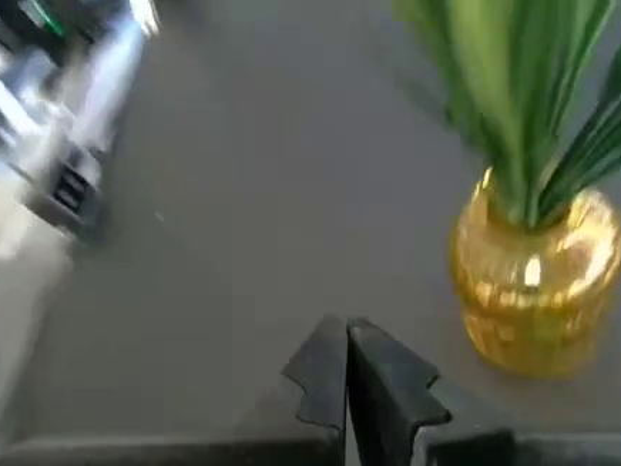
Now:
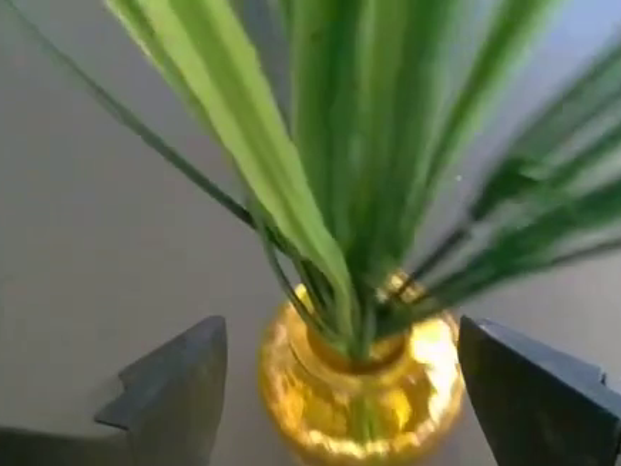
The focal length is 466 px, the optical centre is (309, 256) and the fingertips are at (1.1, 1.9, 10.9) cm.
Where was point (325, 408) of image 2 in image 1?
[497, 265]
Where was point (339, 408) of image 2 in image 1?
[509, 264]
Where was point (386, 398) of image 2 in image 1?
[549, 255]
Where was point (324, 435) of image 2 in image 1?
[496, 287]
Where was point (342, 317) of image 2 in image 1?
[516, 183]
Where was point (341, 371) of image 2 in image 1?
[511, 235]
